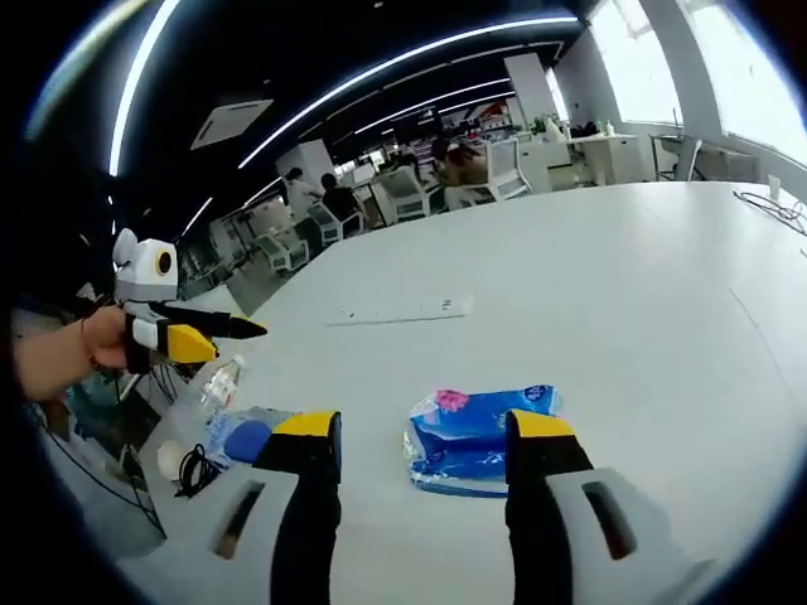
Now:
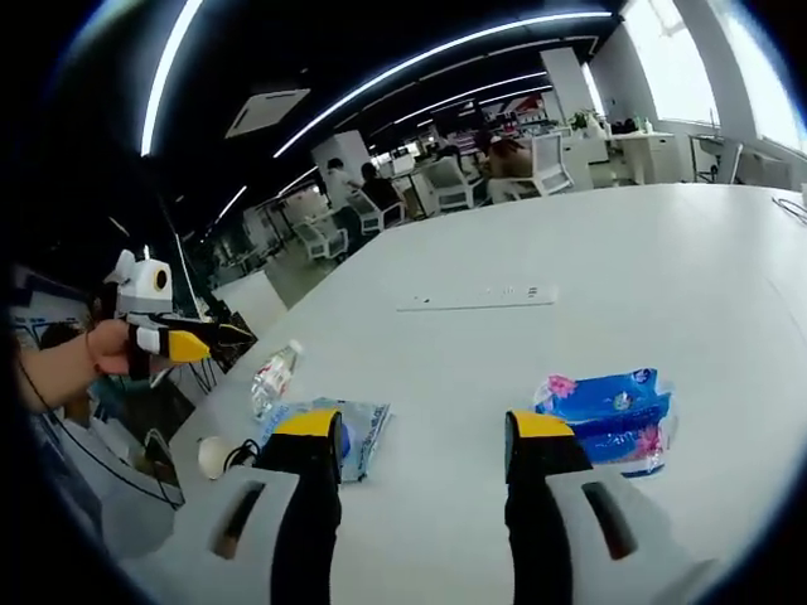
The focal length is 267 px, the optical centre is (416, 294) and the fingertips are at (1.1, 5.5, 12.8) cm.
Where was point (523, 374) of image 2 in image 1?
[424, 388]
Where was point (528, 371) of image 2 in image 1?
[430, 384]
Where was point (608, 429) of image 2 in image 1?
[487, 446]
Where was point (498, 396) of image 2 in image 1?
[398, 407]
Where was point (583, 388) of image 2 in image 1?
[474, 403]
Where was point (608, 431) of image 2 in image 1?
[488, 449]
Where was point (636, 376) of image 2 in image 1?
[528, 392]
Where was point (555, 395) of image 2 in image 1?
[442, 409]
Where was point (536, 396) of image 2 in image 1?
[415, 410]
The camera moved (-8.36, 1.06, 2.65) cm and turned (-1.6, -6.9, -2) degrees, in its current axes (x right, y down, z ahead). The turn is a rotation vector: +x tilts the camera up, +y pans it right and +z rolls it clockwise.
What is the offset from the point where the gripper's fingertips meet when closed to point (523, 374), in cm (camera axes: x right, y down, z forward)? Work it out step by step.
Same point in image 1: (424, 388)
Lens distortion: too large to triangulate
Depth ≈ 28.0 cm
Right of the camera ≈ 12.4 cm
Down from the camera ≈ 9.2 cm
Offset = (right, down, depth) - fingertips = (12.4, 9.2, 28.0) - (1.1, 5.5, 12.8) = (11.3, 3.7, 15.2) cm
Would closing now pinch that exact spot? no
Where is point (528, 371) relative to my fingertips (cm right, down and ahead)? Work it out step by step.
Same point in image 1: (430, 384)
Lens distortion: too large to triangulate
Depth ≈ 28.0 cm
Right of the camera ≈ 13.0 cm
Down from the camera ≈ 8.8 cm
Offset = (right, down, depth) - fingertips = (13.0, 8.8, 28.0) - (1.1, 5.5, 12.8) = (11.9, 3.3, 15.2) cm
Would closing now pinch that exact spot? no
